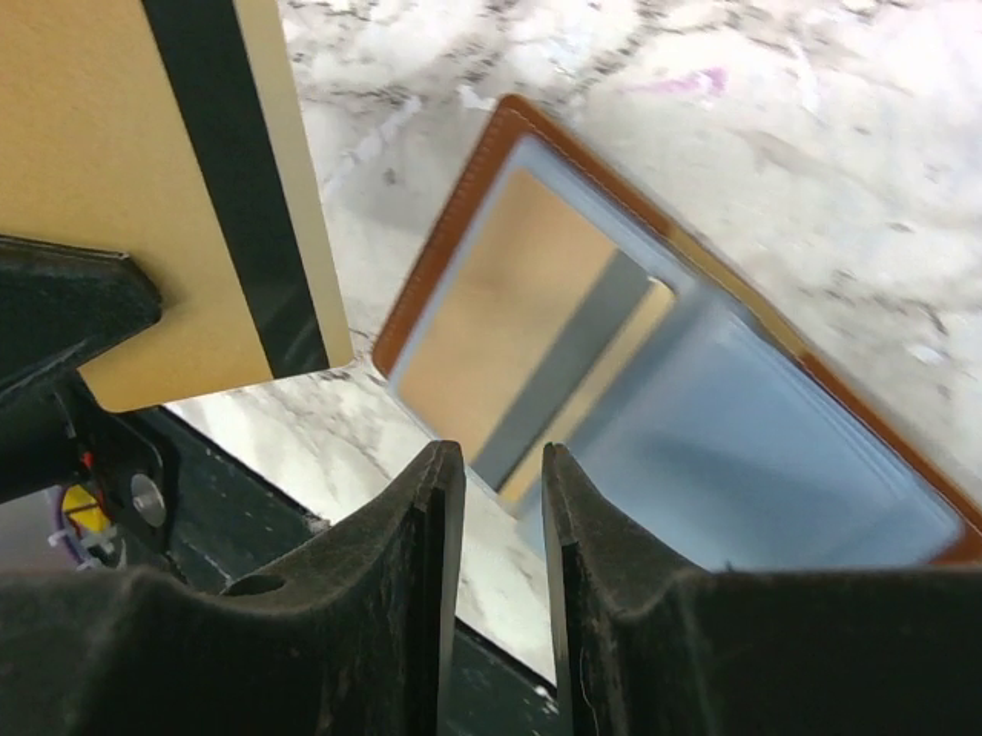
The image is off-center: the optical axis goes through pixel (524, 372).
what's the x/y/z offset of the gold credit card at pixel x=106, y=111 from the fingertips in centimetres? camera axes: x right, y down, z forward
(-6.0, -6.0, -4.6)
